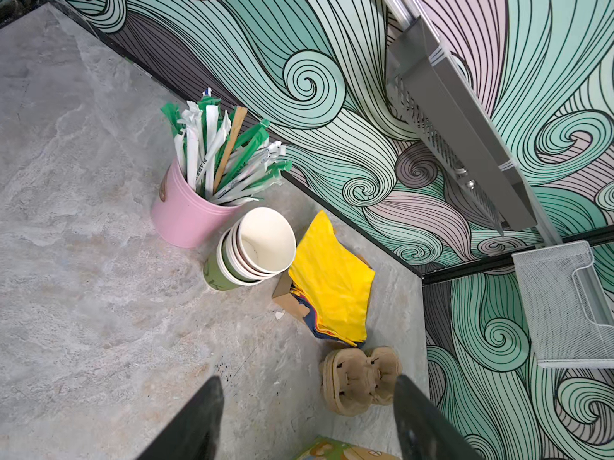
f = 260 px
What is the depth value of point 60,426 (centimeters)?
29
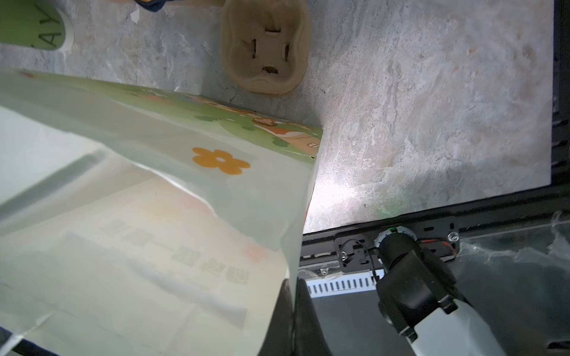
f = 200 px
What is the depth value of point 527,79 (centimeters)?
28
